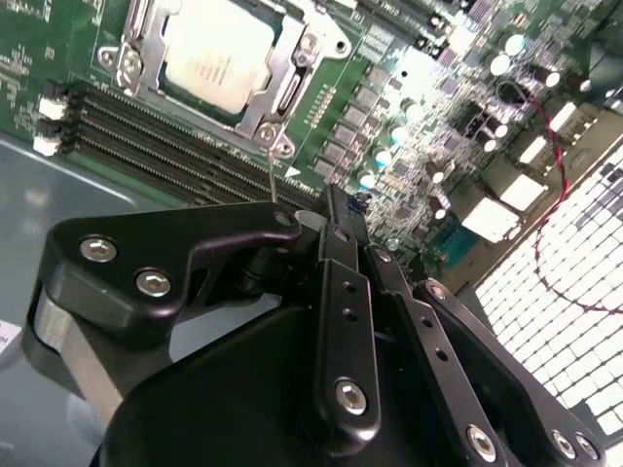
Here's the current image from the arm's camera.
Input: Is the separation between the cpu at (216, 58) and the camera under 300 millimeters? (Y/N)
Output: Y.
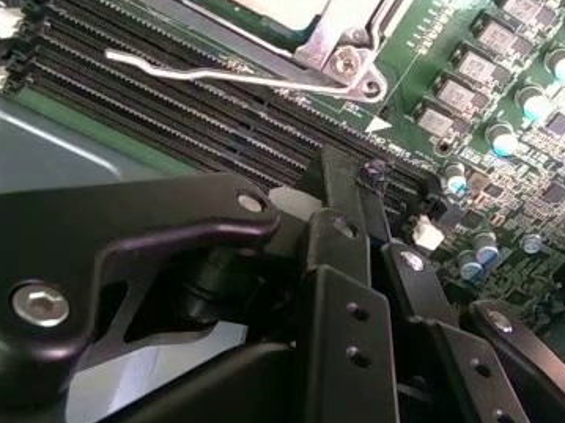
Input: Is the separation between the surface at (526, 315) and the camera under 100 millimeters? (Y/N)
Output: N.
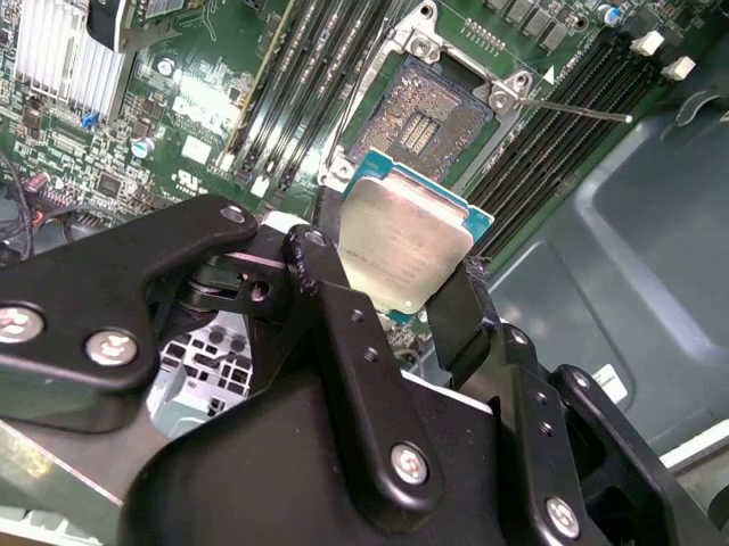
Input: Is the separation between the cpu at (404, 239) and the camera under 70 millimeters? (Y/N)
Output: N.
